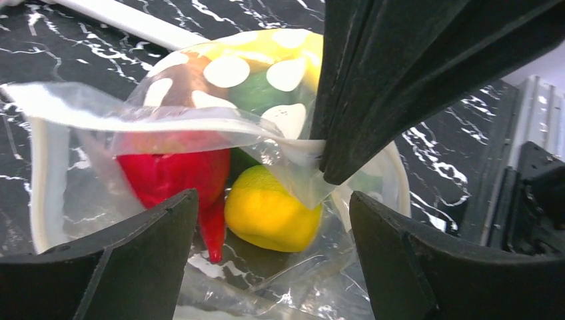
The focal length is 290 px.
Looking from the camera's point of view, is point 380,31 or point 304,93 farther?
point 304,93

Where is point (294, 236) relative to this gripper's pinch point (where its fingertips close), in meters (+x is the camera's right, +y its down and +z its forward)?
(0.013, 0.031, 0.042)

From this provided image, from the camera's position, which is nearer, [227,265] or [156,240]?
[156,240]

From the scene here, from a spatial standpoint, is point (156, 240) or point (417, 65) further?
point (156, 240)

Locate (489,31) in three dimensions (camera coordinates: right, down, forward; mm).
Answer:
(49, -30, 66)

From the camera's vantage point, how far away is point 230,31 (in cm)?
37.0

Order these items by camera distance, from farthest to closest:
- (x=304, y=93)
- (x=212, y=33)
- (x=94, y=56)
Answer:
(x=212, y=33) → (x=94, y=56) → (x=304, y=93)

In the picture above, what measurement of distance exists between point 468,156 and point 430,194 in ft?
0.330

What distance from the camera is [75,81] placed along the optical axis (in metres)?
0.275

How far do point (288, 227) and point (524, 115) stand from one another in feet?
1.564

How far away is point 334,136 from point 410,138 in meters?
0.307

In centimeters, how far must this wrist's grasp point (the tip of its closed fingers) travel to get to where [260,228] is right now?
4.6

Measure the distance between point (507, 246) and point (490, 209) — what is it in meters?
0.045

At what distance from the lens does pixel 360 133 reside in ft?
0.263

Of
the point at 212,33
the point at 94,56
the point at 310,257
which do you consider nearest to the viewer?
the point at 310,257

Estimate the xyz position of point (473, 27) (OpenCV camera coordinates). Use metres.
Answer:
(0.046, -0.032, 0.067)

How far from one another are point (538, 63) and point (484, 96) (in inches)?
6.16

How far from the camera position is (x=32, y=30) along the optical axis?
0.957 ft

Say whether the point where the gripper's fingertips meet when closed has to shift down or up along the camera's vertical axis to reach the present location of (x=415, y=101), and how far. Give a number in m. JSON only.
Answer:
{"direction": "up", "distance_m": 0.036}

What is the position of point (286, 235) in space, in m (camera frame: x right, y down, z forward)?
(0.006, 0.048, 0.189)

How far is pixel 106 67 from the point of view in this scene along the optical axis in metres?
0.293

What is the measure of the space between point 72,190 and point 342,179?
22.4 cm

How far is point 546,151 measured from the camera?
41.5 centimetres

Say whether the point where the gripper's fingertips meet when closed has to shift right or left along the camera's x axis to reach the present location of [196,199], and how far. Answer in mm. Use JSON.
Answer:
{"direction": "left", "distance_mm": 40}

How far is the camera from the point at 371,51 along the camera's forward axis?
64 millimetres

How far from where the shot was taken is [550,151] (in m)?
0.417

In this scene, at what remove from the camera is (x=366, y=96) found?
7.1cm
